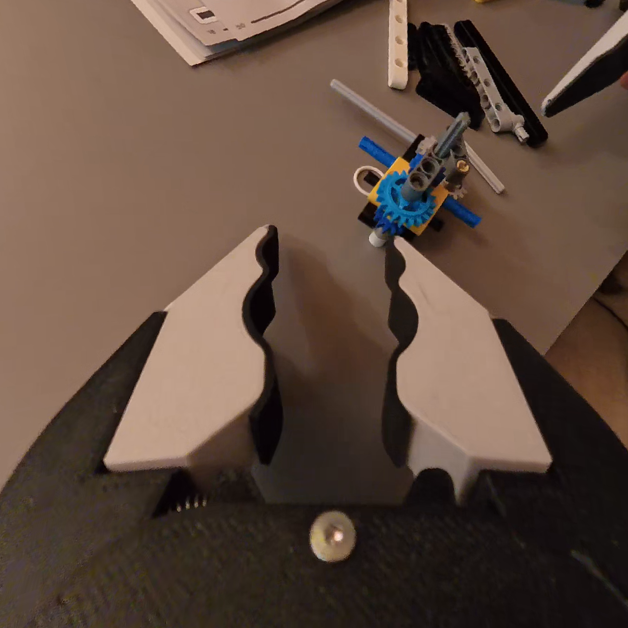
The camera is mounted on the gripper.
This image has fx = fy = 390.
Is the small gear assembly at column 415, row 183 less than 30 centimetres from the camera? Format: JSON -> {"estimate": true}
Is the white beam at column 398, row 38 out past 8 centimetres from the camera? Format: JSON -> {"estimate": true}
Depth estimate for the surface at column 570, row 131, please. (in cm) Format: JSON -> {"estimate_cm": 20.4}
